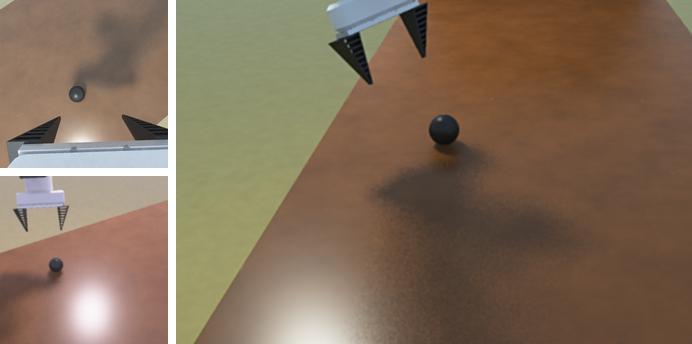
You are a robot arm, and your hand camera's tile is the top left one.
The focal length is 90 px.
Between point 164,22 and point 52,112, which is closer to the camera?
point 52,112

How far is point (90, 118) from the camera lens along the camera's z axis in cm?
20.7

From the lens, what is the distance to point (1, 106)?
0.756ft

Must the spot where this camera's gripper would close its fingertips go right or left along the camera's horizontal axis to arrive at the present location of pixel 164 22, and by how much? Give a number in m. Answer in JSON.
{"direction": "right", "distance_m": 0.196}

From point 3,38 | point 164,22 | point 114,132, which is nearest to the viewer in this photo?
point 114,132

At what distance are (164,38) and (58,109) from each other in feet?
1.016

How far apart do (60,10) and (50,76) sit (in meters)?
0.204

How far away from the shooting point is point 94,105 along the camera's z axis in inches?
8.37

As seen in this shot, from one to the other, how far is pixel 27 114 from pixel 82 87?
14.4 centimetres

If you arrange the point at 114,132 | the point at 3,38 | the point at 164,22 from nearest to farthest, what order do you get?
the point at 114,132
the point at 164,22
the point at 3,38

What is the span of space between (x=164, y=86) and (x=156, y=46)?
99 mm

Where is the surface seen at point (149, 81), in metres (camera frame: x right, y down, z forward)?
(0.149, -0.006, 0.213)

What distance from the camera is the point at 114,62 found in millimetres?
229

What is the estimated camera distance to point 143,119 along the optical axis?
198 mm

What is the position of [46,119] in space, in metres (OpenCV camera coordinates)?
(-0.085, 0.081, 0.215)

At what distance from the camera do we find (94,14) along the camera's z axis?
26.4 centimetres

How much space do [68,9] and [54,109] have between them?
11.17 inches

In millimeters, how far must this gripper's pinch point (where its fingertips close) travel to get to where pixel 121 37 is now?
220

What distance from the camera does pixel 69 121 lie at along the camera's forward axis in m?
0.210

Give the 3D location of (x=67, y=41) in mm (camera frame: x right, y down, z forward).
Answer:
(-43, -115, 253)

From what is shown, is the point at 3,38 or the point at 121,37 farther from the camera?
the point at 3,38

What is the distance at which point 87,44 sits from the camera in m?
0.246

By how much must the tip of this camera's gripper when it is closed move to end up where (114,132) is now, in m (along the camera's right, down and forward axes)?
(0.054, 0.059, 0.075)

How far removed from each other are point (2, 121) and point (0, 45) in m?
0.207

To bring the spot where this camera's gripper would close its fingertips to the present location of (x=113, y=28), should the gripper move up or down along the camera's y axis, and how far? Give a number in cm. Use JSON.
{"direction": "up", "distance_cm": 18.9}

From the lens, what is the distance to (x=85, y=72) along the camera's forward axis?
0.231m
